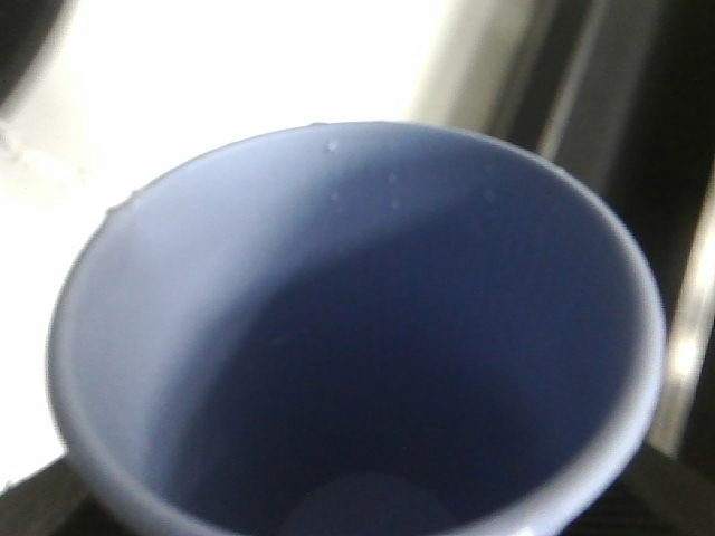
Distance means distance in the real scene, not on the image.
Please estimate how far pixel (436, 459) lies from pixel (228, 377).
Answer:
about 2.2 inches
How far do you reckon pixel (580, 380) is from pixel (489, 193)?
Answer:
about 1.4 inches
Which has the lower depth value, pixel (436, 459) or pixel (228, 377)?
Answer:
pixel (228, 377)
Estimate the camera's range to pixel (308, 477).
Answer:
about 5.6 inches
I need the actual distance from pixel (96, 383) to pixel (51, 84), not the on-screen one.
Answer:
about 12.9 inches
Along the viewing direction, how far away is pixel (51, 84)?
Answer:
about 13.3 inches
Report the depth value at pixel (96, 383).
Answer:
about 3.0 inches
